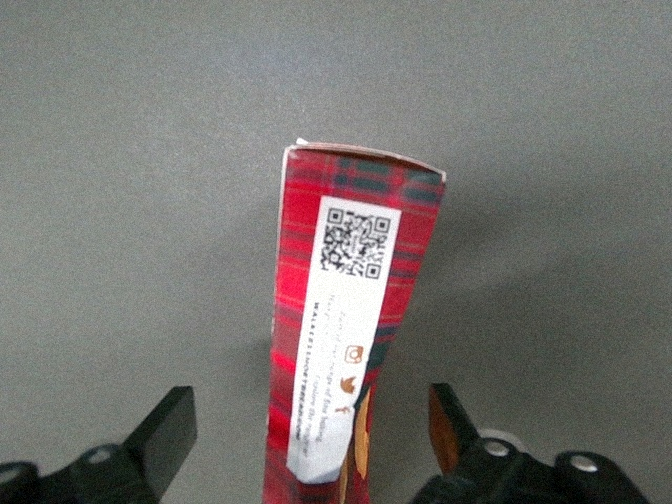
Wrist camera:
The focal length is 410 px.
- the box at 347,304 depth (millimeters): 105
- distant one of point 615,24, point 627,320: point 627,320
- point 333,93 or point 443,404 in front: point 443,404
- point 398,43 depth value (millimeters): 182
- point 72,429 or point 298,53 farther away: point 72,429
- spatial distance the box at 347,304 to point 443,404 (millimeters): 51
